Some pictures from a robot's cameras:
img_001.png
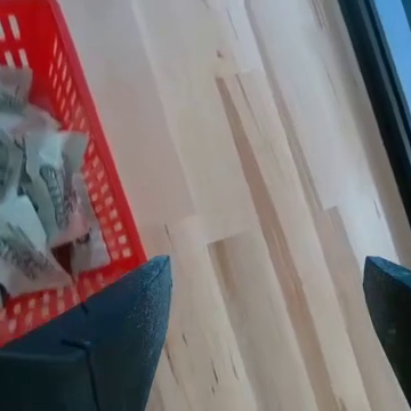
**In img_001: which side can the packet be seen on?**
left

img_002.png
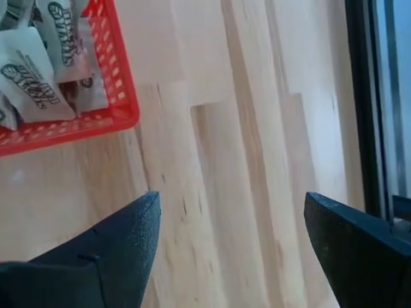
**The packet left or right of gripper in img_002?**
left

